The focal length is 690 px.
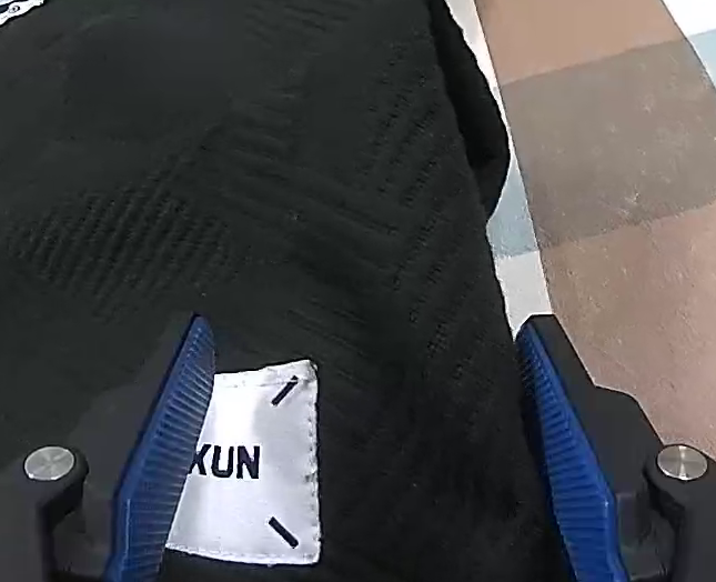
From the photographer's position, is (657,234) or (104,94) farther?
(104,94)

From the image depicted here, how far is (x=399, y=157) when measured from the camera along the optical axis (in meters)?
0.17

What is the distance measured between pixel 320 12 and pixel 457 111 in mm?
88

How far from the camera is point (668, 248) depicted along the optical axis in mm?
170

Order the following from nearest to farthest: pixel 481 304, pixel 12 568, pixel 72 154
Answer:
1. pixel 12 568
2. pixel 481 304
3. pixel 72 154

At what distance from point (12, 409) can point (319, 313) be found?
11.0cm

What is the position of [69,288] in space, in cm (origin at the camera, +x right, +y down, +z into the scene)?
(-9.3, 0.2, 20.6)

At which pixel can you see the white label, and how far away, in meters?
(253, 465), 0.143 meters

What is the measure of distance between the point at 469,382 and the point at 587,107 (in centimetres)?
11.5

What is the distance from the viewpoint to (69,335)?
0.653 feet

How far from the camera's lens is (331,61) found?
0.670ft

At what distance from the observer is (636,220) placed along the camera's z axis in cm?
17.8

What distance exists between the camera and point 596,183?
189 millimetres

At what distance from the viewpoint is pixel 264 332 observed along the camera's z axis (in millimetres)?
166

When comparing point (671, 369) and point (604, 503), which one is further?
point (671, 369)

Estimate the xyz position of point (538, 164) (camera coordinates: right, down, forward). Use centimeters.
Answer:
(5.5, -3.7, 19.9)

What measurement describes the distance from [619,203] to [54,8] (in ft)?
1.18

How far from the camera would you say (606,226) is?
18.0 cm
